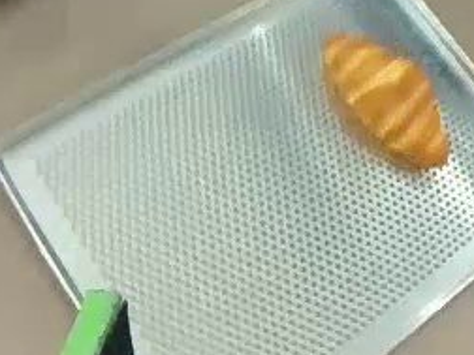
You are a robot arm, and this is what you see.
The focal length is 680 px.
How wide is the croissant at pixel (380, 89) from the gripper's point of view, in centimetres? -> 7.3 centimetres.
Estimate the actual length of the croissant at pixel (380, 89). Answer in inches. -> 5.6 inches.
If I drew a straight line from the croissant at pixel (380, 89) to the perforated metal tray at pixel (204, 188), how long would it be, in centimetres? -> 16.4 centimetres.
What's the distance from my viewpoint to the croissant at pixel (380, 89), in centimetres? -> 55.6 centimetres.
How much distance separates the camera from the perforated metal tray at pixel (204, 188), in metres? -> 0.537 metres.
